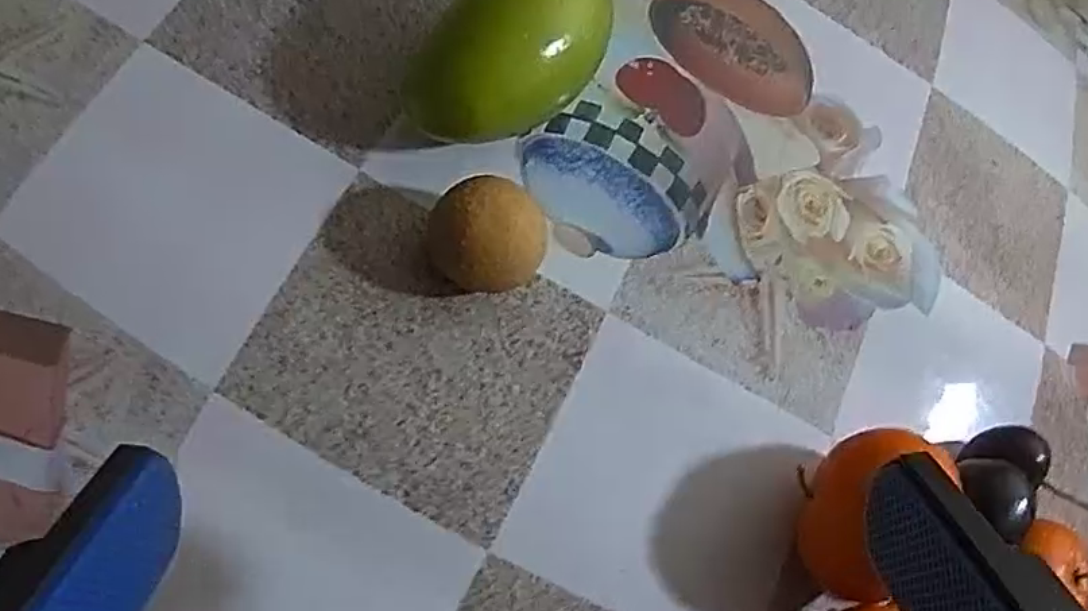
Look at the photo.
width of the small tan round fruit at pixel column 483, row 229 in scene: 1.0 inches
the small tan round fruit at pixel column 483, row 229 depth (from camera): 6.6 inches
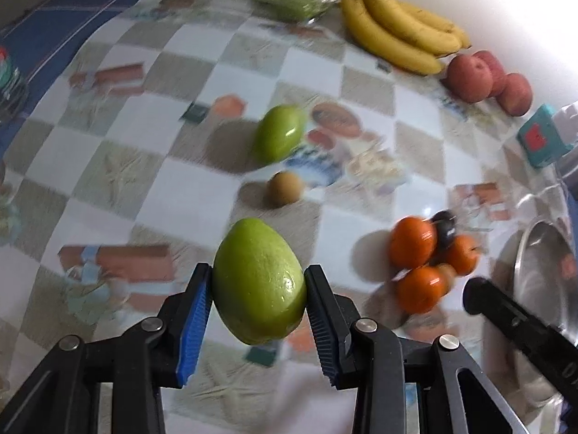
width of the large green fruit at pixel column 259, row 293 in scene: 1.4 inches
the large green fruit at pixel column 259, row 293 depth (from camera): 3.9 inches
